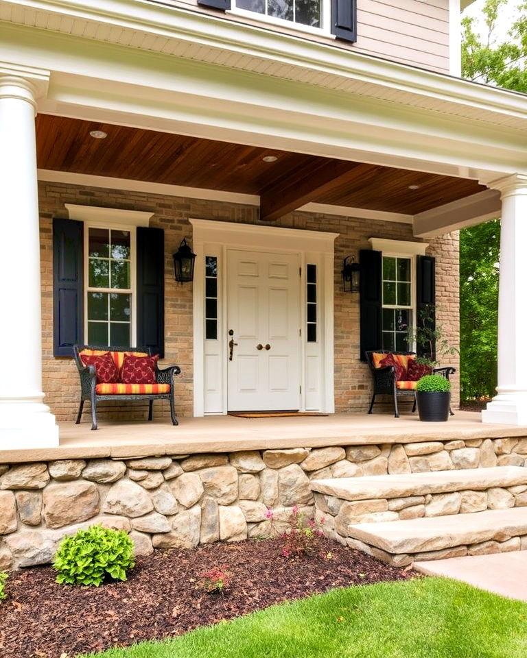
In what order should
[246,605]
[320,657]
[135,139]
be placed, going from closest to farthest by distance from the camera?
[320,657] → [246,605] → [135,139]

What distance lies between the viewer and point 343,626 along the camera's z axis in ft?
9.41

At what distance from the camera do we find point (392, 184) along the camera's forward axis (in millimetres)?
7109

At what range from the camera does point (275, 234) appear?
25.2 feet

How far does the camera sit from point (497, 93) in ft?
17.5

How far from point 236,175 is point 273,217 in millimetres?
823

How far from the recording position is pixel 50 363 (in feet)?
21.3

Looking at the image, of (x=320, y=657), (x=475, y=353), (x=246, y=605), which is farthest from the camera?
(x=475, y=353)

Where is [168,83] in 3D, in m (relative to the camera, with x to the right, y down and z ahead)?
(-0.66, -1.70, 4.44)

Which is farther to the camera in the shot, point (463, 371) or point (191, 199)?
point (463, 371)

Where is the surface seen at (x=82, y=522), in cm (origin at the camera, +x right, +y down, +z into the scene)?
(-109, 116, 386)

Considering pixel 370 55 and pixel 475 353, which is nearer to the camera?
pixel 370 55

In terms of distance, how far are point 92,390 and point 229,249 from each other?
8.94ft

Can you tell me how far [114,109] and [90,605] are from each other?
313 centimetres

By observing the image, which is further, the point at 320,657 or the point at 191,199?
the point at 191,199

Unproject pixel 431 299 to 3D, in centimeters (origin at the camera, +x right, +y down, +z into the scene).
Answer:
(224, -40, 859)

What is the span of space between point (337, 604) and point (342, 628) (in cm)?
27

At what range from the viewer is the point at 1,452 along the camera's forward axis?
11.9 ft

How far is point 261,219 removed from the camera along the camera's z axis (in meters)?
7.60

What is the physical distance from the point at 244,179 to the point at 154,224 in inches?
43.9

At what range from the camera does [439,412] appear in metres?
6.14

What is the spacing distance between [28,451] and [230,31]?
3010 millimetres

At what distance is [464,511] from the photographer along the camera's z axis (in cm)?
453
